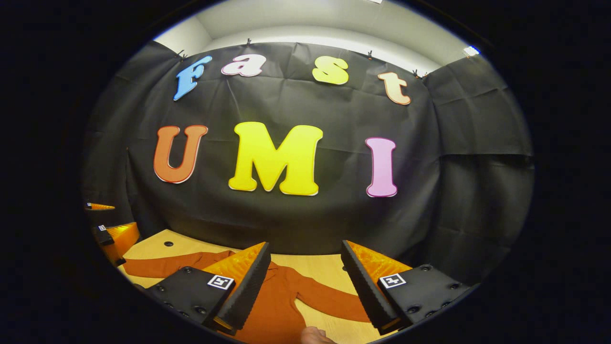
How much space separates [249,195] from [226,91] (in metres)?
0.535

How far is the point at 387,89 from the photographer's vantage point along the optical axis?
2.305 ft

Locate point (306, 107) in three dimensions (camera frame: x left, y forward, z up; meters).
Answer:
(-0.001, 0.602, 0.335)

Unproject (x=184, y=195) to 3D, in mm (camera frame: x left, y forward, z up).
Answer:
(525, 502, -97)

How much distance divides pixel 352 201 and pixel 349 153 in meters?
0.233

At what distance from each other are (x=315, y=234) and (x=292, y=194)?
231 mm

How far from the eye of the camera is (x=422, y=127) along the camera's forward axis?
70.1cm

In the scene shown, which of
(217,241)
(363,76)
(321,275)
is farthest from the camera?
(363,76)

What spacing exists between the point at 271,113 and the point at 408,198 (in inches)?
32.12

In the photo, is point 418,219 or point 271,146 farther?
point 418,219

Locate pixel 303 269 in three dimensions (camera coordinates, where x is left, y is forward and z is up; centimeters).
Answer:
(1.1, 52.4, -43.6)

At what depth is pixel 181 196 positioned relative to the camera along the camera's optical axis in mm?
499

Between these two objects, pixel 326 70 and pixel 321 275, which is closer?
pixel 321 275

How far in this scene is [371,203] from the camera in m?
0.645

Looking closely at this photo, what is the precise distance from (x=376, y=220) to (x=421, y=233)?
43.7 centimetres

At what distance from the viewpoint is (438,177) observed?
2.260ft

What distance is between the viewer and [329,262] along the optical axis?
59.0cm

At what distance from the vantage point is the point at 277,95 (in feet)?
1.889

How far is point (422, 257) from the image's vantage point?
64.4 cm

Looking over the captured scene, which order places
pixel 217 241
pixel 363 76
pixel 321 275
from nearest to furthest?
pixel 321 275 → pixel 217 241 → pixel 363 76

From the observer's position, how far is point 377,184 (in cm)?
64.8

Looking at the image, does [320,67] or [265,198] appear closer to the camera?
[265,198]

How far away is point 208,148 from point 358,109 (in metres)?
0.709
